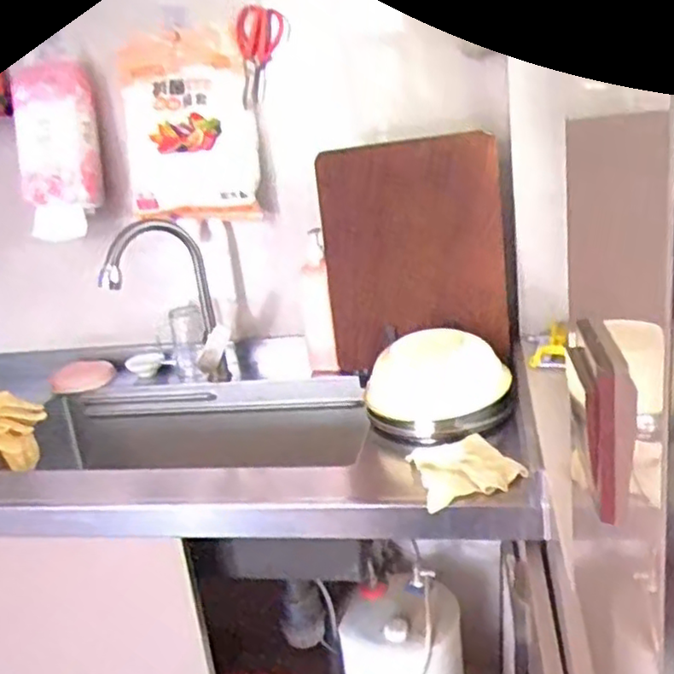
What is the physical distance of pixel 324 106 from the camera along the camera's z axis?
148.9cm

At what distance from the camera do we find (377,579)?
1449mm

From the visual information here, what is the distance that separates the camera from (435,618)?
1.329 m

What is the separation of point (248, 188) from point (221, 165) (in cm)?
7.3

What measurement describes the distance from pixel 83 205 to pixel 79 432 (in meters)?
0.485

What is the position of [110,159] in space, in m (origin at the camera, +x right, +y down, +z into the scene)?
(-0.476, -0.374, 1.442)

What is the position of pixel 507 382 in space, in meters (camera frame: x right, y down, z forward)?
(0.268, 0.072, 1.079)

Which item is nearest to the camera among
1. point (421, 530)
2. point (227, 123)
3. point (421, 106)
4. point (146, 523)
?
point (421, 530)

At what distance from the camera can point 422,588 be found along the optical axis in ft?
4.618

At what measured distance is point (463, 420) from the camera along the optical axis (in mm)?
1089

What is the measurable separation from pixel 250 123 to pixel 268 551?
2.657 ft

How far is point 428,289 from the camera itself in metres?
1.209

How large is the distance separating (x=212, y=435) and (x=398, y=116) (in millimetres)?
872

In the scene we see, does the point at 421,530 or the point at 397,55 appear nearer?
the point at 421,530

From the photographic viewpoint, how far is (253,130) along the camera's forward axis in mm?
1359

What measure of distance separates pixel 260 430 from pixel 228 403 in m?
0.142

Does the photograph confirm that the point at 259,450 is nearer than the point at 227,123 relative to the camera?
No

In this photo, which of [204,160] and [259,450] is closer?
[204,160]

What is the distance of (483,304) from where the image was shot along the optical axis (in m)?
1.190

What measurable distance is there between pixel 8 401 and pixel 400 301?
2.741 feet

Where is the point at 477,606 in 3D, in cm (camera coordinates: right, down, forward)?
(30.6, 58.7, 149.5)

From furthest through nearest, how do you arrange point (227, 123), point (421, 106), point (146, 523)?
point (421, 106)
point (227, 123)
point (146, 523)

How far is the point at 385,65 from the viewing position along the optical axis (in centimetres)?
158.4
